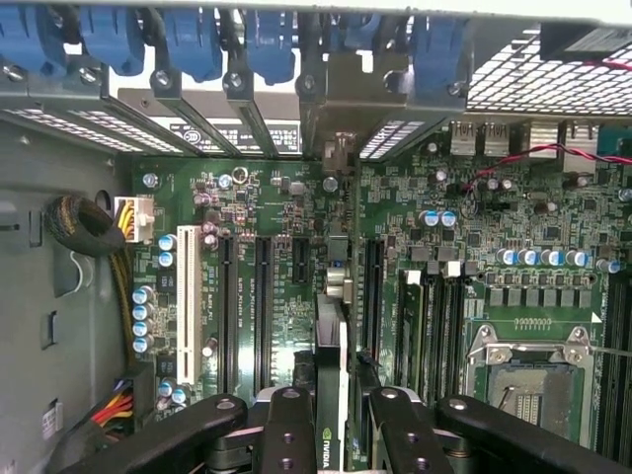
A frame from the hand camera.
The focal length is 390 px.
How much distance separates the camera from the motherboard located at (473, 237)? 22.2 cm
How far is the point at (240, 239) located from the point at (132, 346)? 8.5 cm
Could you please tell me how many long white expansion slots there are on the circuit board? One white slot.
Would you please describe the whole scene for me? The photo looks into an open metal computer case with a green circuit board covered in slots, capacitors and other components. Black gripper fingers reach in from the bottom edge around a card marked NVIDIA. Blue plastic pieces line the top, and bundles of coloured wires run along the left side.
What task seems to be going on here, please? Installing or removing a graphics card.
